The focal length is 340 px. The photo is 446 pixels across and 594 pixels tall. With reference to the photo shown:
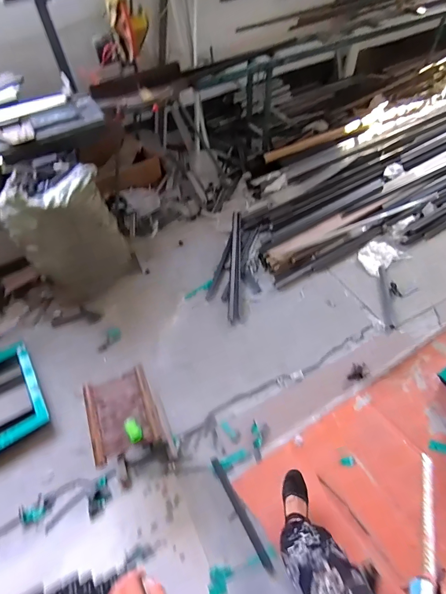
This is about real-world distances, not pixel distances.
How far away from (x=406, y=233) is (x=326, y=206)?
0.554 m

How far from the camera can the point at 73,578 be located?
0.807 metres

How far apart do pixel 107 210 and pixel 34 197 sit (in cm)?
34.4

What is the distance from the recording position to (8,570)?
1.222 meters

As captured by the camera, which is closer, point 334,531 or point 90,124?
point 334,531

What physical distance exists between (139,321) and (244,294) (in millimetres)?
606

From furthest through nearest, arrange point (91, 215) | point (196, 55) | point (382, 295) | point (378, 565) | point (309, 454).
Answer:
point (196, 55) > point (382, 295) > point (91, 215) > point (309, 454) > point (378, 565)

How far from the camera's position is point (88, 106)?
1910mm

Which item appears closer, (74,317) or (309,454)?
(309,454)

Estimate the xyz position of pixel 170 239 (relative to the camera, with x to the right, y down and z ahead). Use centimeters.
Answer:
(-36.1, -39.8, 236.6)

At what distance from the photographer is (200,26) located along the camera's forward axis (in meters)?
2.191

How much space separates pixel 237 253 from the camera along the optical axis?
2.132 meters

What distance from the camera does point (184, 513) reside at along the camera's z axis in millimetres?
1298

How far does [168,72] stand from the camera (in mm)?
2160

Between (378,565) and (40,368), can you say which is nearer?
(378,565)

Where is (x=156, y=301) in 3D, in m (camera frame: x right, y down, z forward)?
(-0.373, 0.026, 1.920)

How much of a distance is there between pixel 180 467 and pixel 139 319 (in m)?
0.785

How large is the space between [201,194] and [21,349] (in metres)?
1.549

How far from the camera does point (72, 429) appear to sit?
1455 mm

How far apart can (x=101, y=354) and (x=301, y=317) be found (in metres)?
1.073

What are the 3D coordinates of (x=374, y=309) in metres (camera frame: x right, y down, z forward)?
(0.830, 0.066, 1.869)

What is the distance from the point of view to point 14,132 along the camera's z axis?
1.702m

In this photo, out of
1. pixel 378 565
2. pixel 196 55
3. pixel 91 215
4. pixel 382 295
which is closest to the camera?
pixel 378 565
